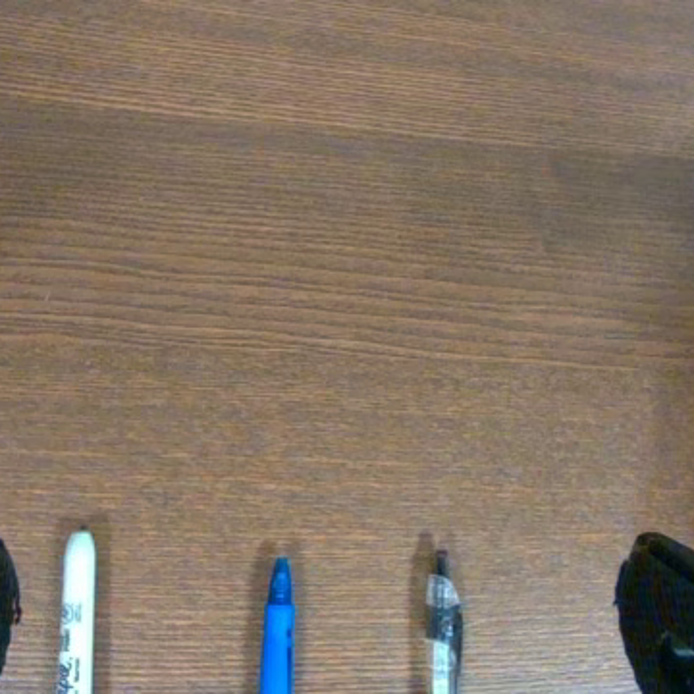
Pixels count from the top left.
Input: Moving leftward in the image from the blue pen at pixel column 280, row 610, is the gripper heading away from or toward the marker at pixel column 76, row 606?
Output: toward
Input: If this photo were mirrored left-to-right, would the blue pen at pixel column 280, row 610 then appear to the left of the marker at pixel column 76, row 606?
Output: yes
